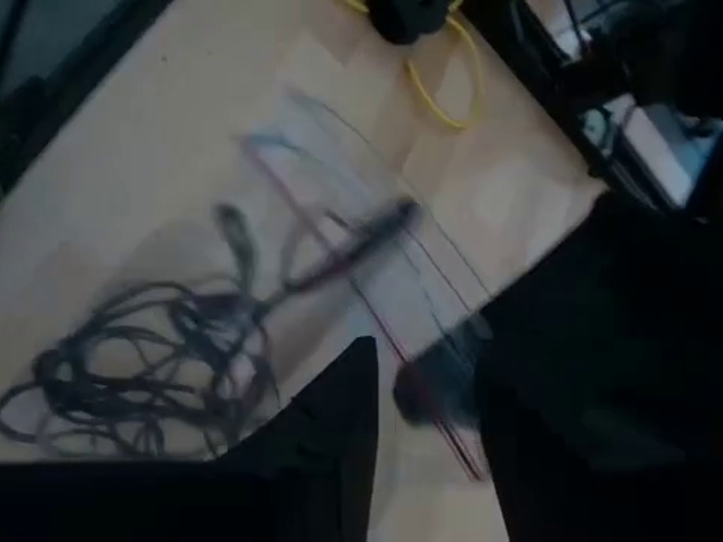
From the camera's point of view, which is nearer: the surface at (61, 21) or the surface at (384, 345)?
surface at (61, 21)
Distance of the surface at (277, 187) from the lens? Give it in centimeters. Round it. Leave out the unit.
34
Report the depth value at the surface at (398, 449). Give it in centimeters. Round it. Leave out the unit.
37
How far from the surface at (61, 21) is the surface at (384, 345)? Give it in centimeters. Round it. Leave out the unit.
29
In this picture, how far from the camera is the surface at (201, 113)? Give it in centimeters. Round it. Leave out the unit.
32
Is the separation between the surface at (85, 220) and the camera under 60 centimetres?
yep
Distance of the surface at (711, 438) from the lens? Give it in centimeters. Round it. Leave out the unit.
11
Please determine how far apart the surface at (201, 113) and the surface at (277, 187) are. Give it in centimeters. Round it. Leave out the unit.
7
